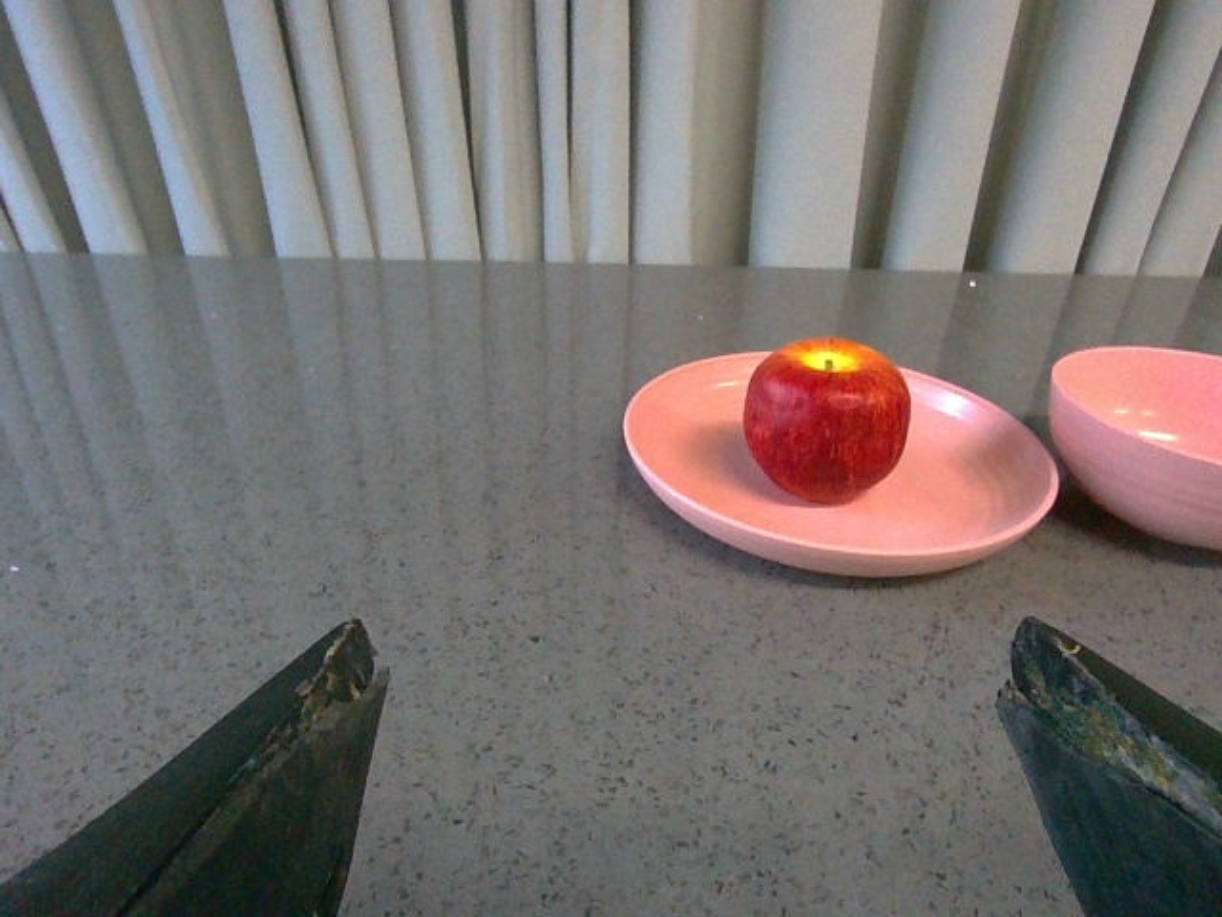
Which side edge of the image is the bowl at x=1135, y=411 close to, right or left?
Right
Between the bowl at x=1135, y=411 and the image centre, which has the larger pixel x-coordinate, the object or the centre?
The object
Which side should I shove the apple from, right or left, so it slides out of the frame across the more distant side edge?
Right
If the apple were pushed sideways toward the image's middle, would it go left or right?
Left
